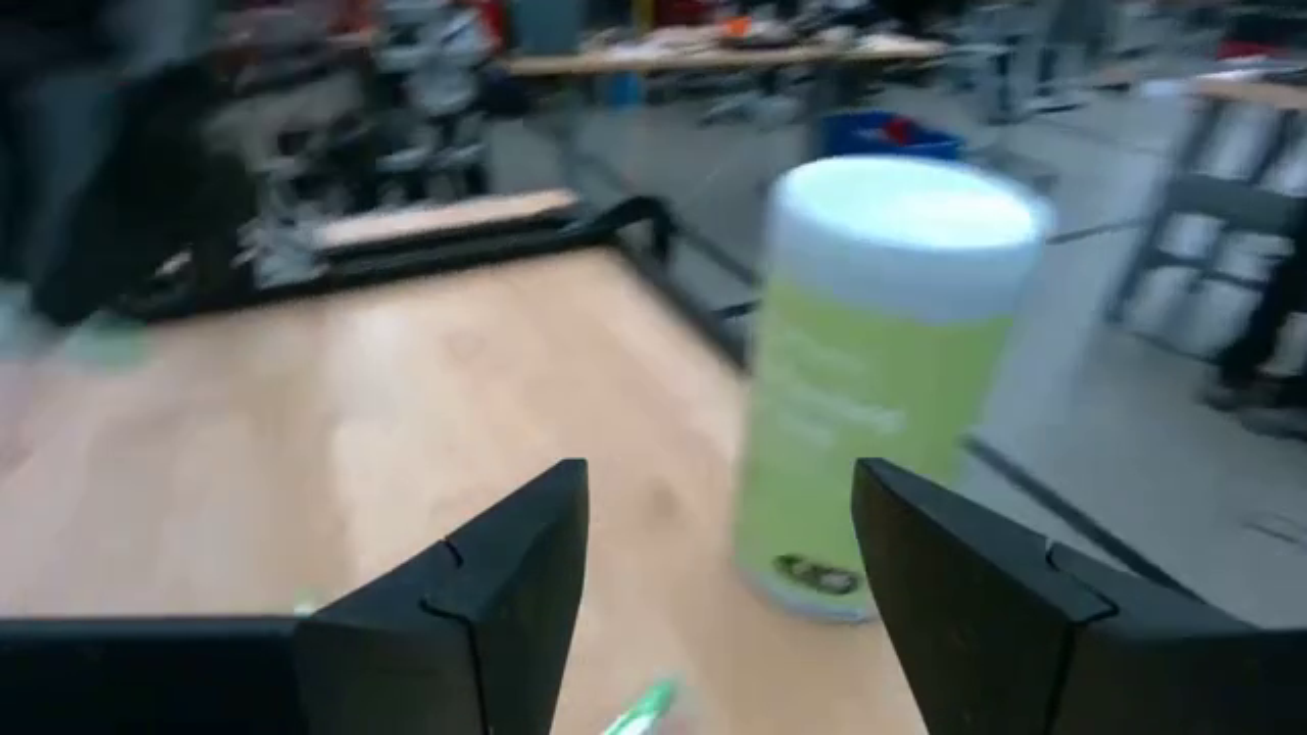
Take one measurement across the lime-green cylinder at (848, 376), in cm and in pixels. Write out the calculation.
True size ~ 22.3 cm
Edges: (768, 591), (930, 160)
Size in the image = sqrt((930 - 768)**2 + (591 - 160)**2) = 460 px
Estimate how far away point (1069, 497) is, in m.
1.599
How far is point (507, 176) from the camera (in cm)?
322.2
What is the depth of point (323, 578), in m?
0.352
